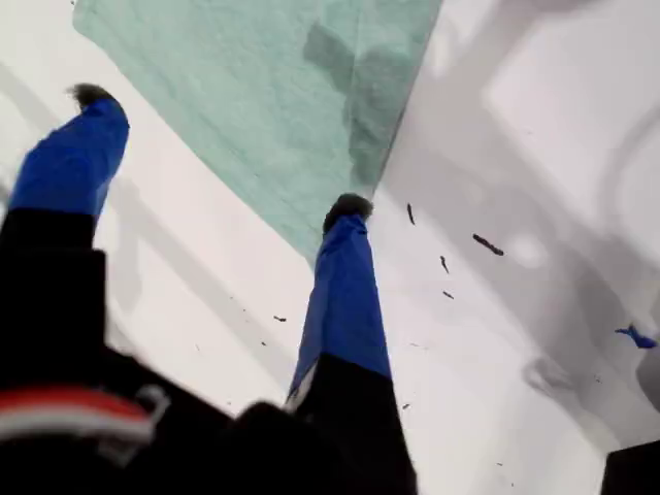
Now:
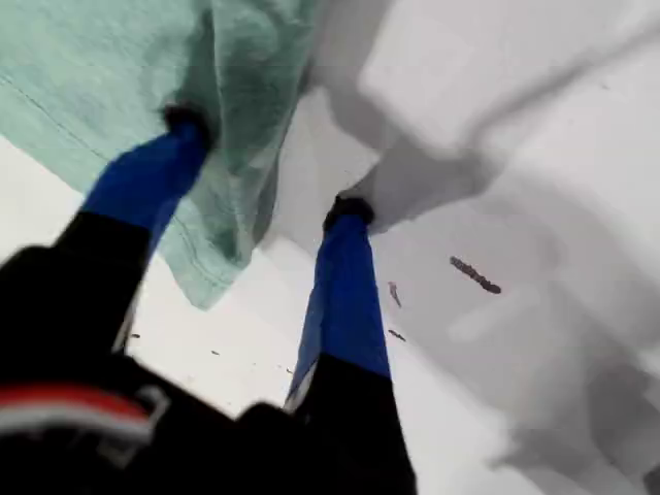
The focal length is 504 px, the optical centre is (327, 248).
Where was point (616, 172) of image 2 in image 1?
[583, 155]
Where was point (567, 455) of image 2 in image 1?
[589, 385]
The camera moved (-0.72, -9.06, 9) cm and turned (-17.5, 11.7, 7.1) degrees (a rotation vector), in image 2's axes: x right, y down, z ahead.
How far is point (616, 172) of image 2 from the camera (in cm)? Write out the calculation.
Match in image 1: (583, 155)
Lens distortion: small
Without the rotation = (583, 155) rotated by (17.5, -11.7, -7.1) degrees = (462, -32)
Parallax in y = -32 - 172 = -204 px
Pixels from centre = -32 - 248 = -280 px
Depth = (focal length · move down - pixels from centre · move ahead) / parallax = (504 · (-9.06) - (-280) · 9) / (-204) = (-4566.24 - (-2520)) / (-204) = -2046.24 / (-204) = 10.0 cm
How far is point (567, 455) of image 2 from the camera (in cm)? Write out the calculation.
Match in image 1: (589, 385)
Lens distortion: small
Without the rotation = (589, 385) rotated by (17.5, -11.7, -7.1) degrees = (468, 200)
Parallax in y = 200 - 455 = -255 px
Pixels from centre = 200 - 248 = -48 px
Depth = (focal length · move down - pixels from centre · move ahead) / parallax = (504 · (-9.06) - (-48) · 9) / (-255) = (-4566.24 - (-432)) / (-255) = -4134.24 / (-255) = 16.2 cm
